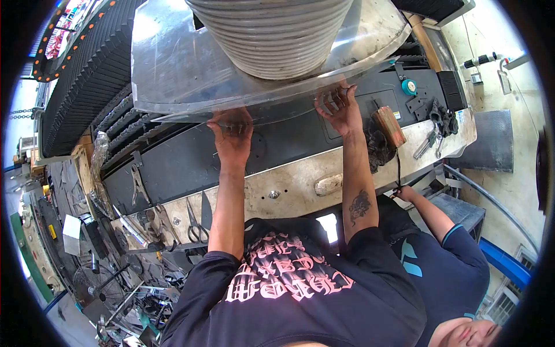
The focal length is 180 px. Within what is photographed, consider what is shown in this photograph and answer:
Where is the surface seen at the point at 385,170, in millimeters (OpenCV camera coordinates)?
(440, 0, 644)

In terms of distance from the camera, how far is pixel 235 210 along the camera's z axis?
38.4cm

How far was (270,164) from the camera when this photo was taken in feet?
2.182

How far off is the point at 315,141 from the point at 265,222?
1.133 ft

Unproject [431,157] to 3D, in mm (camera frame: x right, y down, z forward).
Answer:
(764, -62, 646)

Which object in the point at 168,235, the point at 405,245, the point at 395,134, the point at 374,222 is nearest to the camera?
the point at 374,222

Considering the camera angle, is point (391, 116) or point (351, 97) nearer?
point (351, 97)

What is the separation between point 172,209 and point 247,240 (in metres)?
0.402

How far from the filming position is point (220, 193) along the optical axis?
0.392m

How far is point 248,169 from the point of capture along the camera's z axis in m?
0.664

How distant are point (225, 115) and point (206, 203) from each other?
0.363 m

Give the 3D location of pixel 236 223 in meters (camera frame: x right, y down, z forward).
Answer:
(-0.095, 0.121, 0.382)

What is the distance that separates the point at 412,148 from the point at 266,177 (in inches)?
25.88

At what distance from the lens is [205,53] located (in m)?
0.211

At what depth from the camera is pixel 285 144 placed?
25.83 inches

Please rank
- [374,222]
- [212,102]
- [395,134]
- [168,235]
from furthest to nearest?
[168,235]
[395,134]
[374,222]
[212,102]

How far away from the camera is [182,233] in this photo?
69.7 cm

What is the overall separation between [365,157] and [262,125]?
394 mm

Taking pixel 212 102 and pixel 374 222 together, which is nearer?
pixel 212 102

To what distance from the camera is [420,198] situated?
0.593 m

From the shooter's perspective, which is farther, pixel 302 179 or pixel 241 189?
pixel 302 179

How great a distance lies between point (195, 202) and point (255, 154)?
0.320m

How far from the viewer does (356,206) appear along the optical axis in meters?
0.381
